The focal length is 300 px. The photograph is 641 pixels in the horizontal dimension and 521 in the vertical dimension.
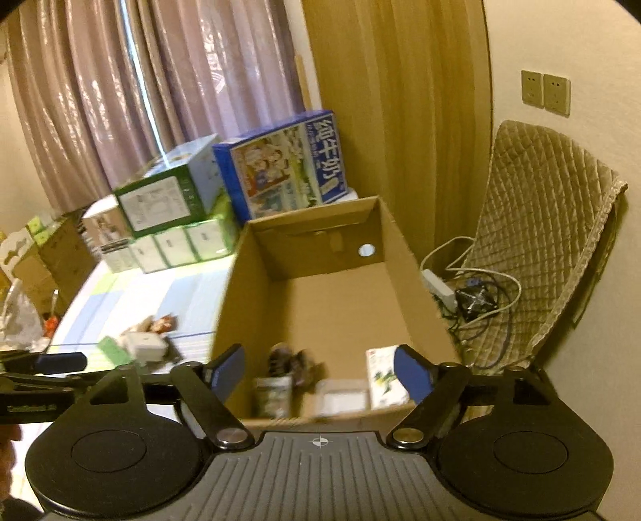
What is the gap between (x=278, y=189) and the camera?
62.1 cm

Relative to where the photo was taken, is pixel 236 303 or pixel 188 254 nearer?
pixel 236 303

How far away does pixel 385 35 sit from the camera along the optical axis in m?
0.544

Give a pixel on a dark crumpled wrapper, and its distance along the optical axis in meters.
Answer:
(295,360), 0.353 meters

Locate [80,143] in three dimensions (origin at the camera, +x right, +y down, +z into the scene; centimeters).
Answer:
(-140.1, -77.9, 119.4)

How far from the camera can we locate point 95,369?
1.422 feet

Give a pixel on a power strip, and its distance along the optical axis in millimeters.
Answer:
[439,284], 791 millimeters

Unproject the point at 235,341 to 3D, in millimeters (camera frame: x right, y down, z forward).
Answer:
(-96, 72, 325)

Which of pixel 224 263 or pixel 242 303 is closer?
pixel 242 303

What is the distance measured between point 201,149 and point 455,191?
28.78 inches

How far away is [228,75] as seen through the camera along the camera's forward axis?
1.182m

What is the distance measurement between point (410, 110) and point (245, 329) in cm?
68.0

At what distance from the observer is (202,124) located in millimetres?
1339

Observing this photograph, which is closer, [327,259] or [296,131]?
[327,259]

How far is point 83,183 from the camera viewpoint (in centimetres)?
139.0

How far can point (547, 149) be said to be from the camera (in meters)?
0.468

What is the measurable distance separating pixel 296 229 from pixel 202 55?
1.316 meters

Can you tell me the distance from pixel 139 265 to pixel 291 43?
48.47 inches

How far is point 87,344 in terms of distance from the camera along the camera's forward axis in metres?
0.490

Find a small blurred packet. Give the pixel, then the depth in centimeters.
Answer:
[273, 394], 32.8 centimeters
